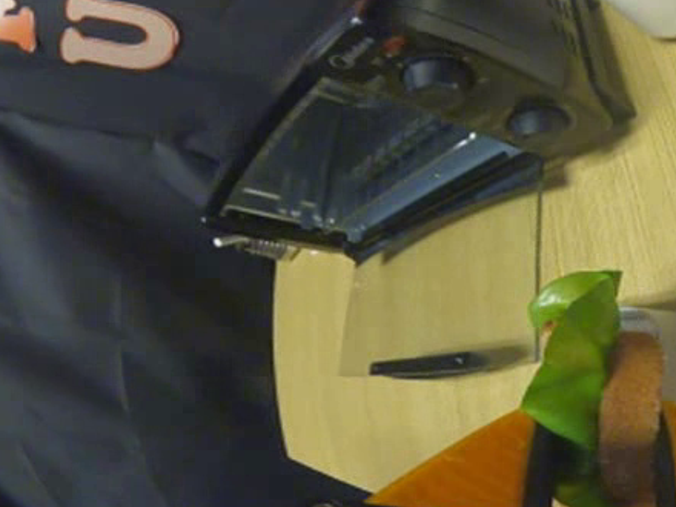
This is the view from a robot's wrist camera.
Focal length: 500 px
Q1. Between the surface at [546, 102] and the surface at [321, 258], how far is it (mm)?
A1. 525 millimetres

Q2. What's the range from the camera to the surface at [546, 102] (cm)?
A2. 25.3 centimetres

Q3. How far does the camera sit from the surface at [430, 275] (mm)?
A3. 455 millimetres

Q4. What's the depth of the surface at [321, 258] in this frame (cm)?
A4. 74.9 centimetres

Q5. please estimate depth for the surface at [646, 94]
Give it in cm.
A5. 26.7 centimetres

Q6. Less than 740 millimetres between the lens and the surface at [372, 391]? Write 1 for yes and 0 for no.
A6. 1

